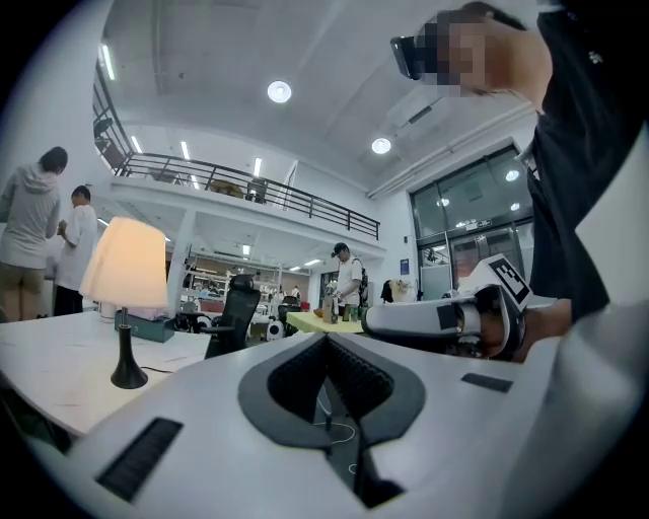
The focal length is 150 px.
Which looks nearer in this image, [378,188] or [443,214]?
[443,214]

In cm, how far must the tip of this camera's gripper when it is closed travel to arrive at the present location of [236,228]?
401.1

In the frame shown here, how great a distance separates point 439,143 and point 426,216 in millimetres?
2179

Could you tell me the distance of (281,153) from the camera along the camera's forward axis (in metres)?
3.825

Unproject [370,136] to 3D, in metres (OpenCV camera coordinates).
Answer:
(1.446, -3.808, 3.923)

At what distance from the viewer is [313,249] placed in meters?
4.784

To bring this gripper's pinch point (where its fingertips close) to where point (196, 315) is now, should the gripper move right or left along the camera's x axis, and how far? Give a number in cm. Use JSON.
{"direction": "left", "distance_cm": 114.6}

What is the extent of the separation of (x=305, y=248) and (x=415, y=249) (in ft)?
10.836

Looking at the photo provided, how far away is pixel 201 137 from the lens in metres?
3.398

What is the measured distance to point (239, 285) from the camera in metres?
1.332

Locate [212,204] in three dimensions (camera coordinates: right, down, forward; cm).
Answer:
(-224.6, -109.4, 259.8)

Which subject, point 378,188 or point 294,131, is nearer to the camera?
point 294,131

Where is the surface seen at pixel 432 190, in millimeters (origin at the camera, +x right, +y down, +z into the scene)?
(3341, -2115, 3928)

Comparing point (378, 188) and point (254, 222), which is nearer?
point (254, 222)

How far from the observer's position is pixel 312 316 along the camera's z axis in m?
1.810

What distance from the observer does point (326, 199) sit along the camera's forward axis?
4.408 m

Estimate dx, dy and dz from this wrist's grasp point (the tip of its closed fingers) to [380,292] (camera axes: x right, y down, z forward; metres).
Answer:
(1.823, 1.049, 4.620)

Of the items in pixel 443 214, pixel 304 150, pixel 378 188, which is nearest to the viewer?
pixel 443 214

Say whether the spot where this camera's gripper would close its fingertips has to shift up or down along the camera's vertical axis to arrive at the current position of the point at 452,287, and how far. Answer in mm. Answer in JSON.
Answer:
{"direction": "down", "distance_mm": 663}

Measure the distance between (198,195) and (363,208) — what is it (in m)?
4.771

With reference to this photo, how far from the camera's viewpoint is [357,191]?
204.27 inches

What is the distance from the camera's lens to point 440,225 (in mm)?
3649

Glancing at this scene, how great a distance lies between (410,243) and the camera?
4.132m

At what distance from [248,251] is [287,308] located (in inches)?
107.62

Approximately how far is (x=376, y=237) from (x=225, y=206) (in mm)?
4556

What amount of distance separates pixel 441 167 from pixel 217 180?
18.905 feet

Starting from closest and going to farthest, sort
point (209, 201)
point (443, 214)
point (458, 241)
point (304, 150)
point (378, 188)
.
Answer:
point (209, 201) → point (458, 241) → point (443, 214) → point (304, 150) → point (378, 188)
